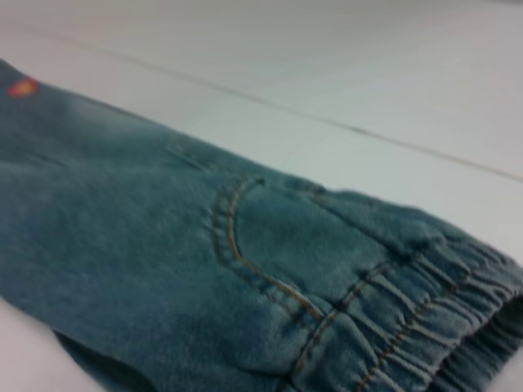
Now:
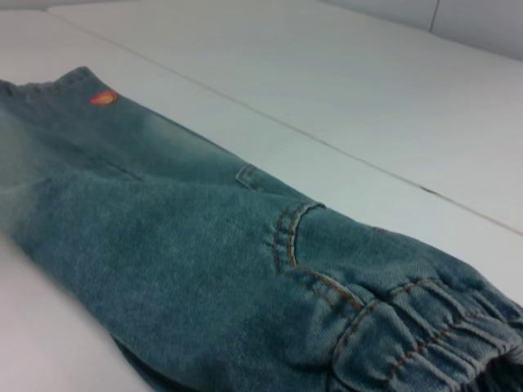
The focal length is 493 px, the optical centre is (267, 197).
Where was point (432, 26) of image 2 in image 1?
out of view
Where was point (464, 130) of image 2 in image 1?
[394, 71]
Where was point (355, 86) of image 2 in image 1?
[283, 41]
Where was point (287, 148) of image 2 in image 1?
[216, 113]
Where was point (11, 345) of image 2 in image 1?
out of view
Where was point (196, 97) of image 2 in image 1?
[117, 72]
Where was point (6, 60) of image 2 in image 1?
out of view
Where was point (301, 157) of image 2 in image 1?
[231, 120]
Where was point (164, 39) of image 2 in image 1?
[80, 15]
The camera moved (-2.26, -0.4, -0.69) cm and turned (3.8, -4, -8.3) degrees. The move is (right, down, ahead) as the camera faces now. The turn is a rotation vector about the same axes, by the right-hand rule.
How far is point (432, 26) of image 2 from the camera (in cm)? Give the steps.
Match in image 1: out of view, so can't triangulate
Depth ≈ 89.7 cm
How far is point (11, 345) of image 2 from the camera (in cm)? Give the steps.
Match in image 1: out of view, so can't triangulate
Depth ≈ 24.9 cm
